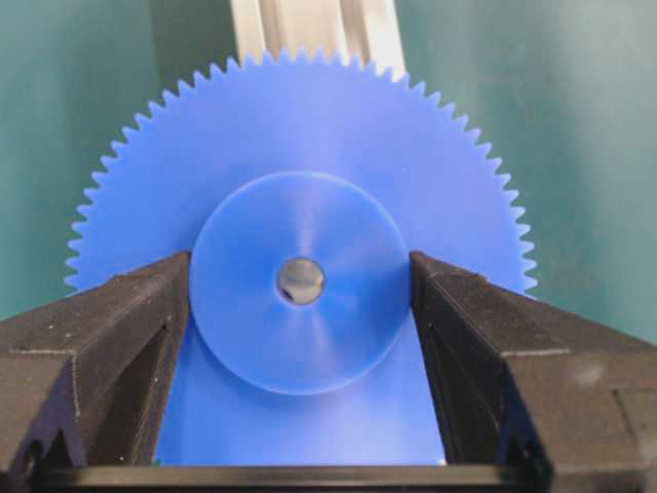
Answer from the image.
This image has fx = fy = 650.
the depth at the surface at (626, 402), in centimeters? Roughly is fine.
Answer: 9cm.
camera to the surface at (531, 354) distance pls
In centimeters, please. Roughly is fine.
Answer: Estimated at 10cm.
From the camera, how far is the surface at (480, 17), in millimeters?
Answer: Depth: 241mm.
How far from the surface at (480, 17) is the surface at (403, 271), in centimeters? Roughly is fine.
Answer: 13cm or so.
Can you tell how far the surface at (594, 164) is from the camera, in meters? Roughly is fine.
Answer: Roughly 0.23m.
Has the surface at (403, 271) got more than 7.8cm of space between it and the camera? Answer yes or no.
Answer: Yes.
